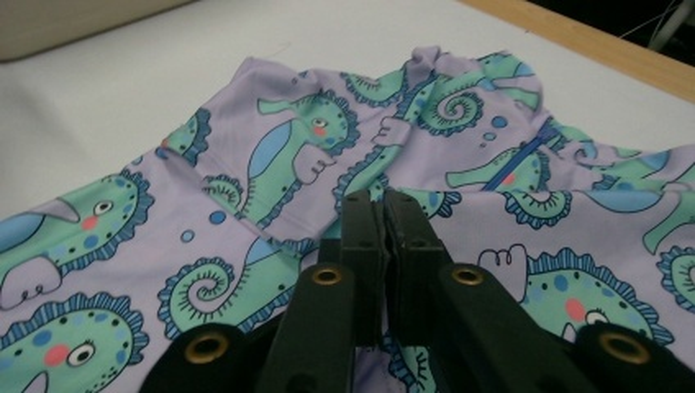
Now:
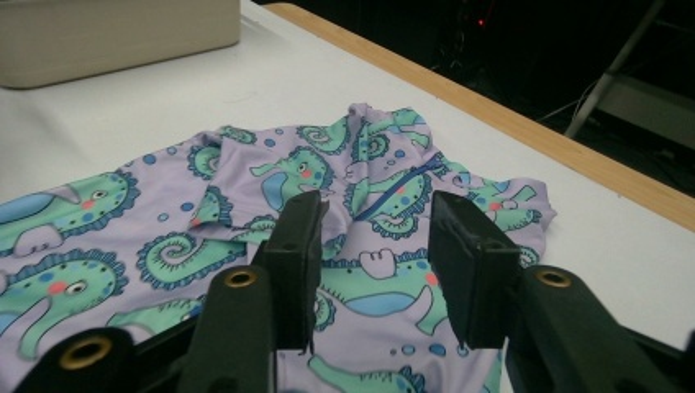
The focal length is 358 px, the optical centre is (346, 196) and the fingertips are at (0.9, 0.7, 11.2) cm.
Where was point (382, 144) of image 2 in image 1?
[472, 109]
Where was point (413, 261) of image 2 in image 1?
[551, 273]
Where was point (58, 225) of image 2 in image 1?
[53, 256]
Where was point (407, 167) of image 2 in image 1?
[515, 144]
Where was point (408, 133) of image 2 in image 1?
[509, 90]
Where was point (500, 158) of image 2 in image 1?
[630, 113]
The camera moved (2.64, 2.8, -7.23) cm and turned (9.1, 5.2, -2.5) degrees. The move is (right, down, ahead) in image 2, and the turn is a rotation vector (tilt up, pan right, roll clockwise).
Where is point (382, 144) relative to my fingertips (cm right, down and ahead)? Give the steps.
In image 1: (472, 109)
Lens distortion: small
With the camera's turn undone = (472, 109) rotated by (-9.1, -5.2, 2.5) degrees = (436, 174)
Parallax in x = 436 - 382 = 54 px
Pixels from centre = 436 - 346 = 90 px
Depth = (focal length * move right - pixels from centre * move ahead) / parallax = (358 * 2.64 - 90 * (-7.23)) / 54 = (945.12 - (-650.7)) / 54 = 1595.82 / 54 = 29.6 cm
Right of the camera = (x - centre x) * depth / focal length = (382 - 346) * 29.6 / 358 = 3.0 cm
Down from the camera = (y - centre y) * depth / focal length = (144 - 196) * 29.6 / 358 = -4.3 cm
From the fingertips = (right, down, depth) - fingertips = (3.0, -4.3, 29.6) - (0.9, 0.7, 11.2) = (2.1, -5.0, 18.4) cm
Between the fingers? no
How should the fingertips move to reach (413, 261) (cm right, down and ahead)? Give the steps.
In image 1: (551, 273)
Lens distortion: small
With the camera's turn undone = (551, 273) rotated by (-9.1, -5.2, 2.5) degrees = (514, 338)
Parallax in x = 514 - 413 = 101 px
Pixels from centre = 514 - 346 = 168 px
Depth = (focal length * move right - pixels from centre * move ahead) / parallax = (358 * 2.64 - 168 * (-7.23)) / 101 = (945.12 - (-1214.64)) / 101 = 2159.76 / 101 = 21.4 cm
Right of the camera = (x - centre x) * depth / focal length = (413 - 346) * 21.4 / 358 = 4.0 cm
Down from the camera = (y - centre y) * depth / focal length = (261 - 196) * 21.4 / 358 = 3.9 cm
From the fingertips = (right, down, depth) - fingertips = (4.0, 3.9, 21.4) - (0.9, 0.7, 11.2) = (3.1, 3.2, 10.2) cm
Between the fingers? no
